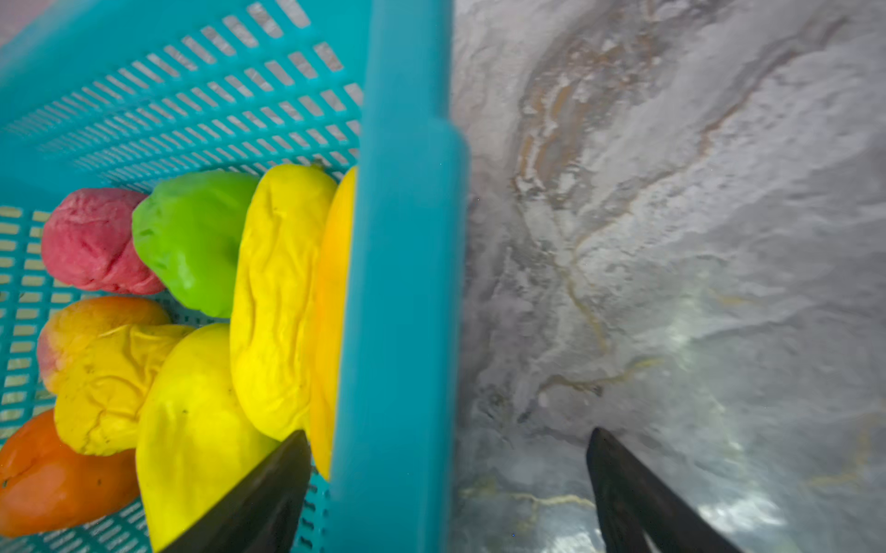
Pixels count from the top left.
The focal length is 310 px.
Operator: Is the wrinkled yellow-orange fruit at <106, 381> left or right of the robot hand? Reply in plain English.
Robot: Measured against the claw, the wrinkled yellow-orange fruit at <106, 381> lies left.
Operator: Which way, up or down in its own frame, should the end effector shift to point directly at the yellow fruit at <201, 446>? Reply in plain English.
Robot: For pointing at the yellow fruit at <201, 446>, the required vertical shift in the gripper's frame is down.
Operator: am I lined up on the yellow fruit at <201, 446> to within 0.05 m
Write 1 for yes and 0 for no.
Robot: 0
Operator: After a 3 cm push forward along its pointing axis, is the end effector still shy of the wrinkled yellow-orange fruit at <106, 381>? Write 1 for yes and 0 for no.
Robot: 1
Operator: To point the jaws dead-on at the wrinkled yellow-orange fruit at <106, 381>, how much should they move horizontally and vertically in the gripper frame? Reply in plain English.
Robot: To line the gripper up with the wrinkled yellow-orange fruit at <106, 381> in its own frame, it should move 6.5 in to the left and 1.1 in down.
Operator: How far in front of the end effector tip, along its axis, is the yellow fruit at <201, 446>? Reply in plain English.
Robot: The forward distance from the fingertips along the approach axis to the yellow fruit at <201, 446> is 0.9 in.
